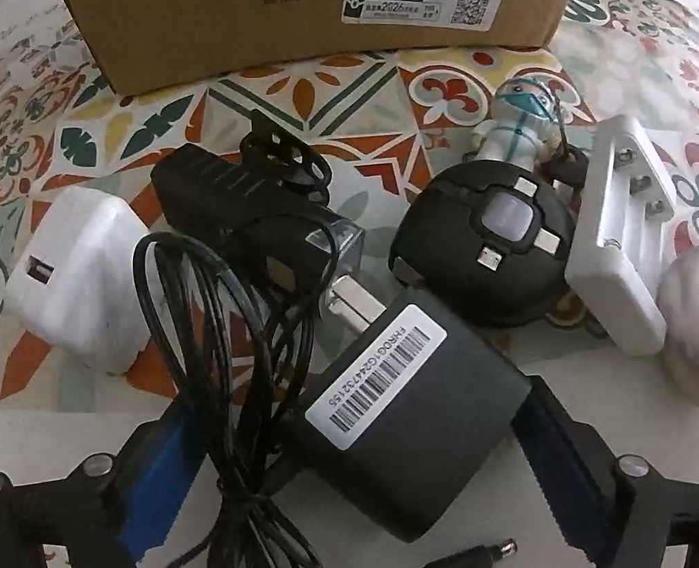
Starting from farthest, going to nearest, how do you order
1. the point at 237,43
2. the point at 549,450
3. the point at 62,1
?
the point at 62,1 > the point at 237,43 > the point at 549,450

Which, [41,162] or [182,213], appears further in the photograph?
[41,162]

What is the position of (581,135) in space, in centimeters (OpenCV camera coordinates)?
(10.6, -6.8, 16.4)

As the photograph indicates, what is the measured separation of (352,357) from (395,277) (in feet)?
0.158

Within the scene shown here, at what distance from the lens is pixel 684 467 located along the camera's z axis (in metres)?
0.105

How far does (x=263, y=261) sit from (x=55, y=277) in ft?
0.193

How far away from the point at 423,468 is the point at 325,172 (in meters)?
0.099

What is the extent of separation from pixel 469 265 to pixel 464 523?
7.5 centimetres

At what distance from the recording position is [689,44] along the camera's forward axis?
0.702 ft

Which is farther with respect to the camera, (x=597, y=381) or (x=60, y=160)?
(x=60, y=160)

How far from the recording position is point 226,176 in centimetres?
12.1

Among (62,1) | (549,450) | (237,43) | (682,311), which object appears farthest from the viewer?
(62,1)

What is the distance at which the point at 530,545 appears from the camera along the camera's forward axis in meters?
0.101

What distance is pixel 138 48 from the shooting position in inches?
5.84

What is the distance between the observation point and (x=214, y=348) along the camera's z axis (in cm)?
9.6

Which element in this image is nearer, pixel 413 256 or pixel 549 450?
pixel 549 450

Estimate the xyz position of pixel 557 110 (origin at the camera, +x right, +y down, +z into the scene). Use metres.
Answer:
(0.081, -0.067, 0.140)

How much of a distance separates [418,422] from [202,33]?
0.171 metres

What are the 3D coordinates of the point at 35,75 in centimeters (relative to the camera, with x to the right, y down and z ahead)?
(-21.7, -13.9, 20.2)

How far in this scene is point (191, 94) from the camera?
6.97 inches

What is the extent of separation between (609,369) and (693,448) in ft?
0.168

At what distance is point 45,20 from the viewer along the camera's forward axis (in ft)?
0.788

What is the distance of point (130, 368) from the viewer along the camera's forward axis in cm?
12.5
